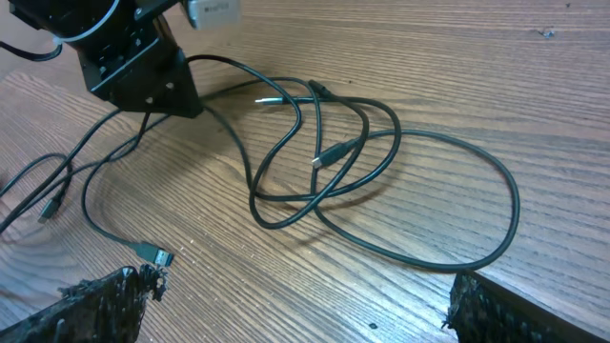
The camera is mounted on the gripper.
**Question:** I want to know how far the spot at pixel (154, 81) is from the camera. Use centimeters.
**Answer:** That's 24 cm.

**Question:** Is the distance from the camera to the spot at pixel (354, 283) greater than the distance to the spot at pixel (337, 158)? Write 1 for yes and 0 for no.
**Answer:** 0

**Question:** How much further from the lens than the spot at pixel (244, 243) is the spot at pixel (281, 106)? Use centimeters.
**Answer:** It's 7 cm farther away.

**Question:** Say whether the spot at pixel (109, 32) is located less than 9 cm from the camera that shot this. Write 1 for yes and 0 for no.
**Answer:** 0

